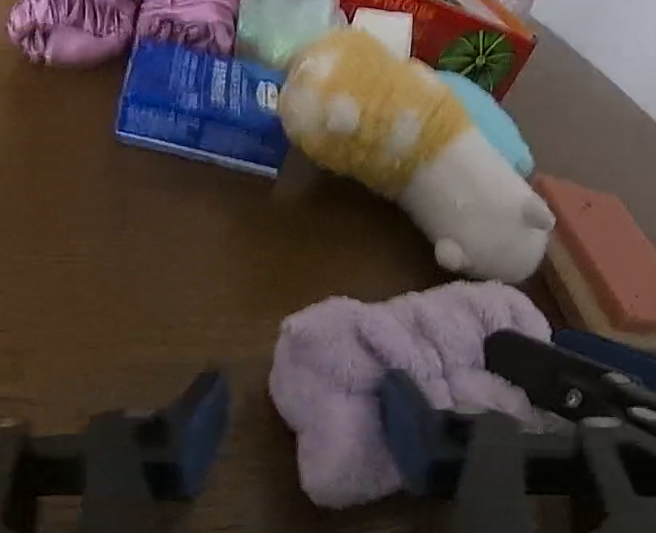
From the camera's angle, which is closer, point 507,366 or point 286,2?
point 507,366

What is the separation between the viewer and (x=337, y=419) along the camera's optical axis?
0.463 feet

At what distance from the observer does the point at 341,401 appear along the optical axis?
0.144m

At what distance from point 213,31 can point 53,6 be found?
8.0 centimetres

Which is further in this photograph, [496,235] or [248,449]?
[496,235]

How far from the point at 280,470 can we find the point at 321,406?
0.113 feet

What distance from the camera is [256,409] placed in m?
0.178

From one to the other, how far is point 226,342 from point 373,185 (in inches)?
4.15

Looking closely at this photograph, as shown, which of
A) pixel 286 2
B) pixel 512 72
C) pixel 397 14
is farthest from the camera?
pixel 512 72

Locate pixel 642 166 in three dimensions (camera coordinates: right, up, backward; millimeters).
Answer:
(307, 93, -529)

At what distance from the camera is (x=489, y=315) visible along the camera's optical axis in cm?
18.0

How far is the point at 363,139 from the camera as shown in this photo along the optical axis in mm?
222

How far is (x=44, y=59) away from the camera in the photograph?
0.262 m

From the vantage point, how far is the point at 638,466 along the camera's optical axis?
82 millimetres

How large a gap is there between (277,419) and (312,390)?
36 millimetres

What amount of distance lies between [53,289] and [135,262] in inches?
1.26

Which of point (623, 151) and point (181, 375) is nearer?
point (181, 375)

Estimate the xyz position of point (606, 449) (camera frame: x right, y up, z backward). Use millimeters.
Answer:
(43, -29, -84)

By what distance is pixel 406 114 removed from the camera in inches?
9.10

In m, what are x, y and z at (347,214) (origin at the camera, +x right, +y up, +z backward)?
(0.009, 0.023, -0.269)

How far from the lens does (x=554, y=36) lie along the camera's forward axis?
0.844 metres

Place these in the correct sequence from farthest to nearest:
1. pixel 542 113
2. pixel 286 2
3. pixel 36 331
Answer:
1. pixel 542 113
2. pixel 286 2
3. pixel 36 331

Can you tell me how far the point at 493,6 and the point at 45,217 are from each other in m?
0.382
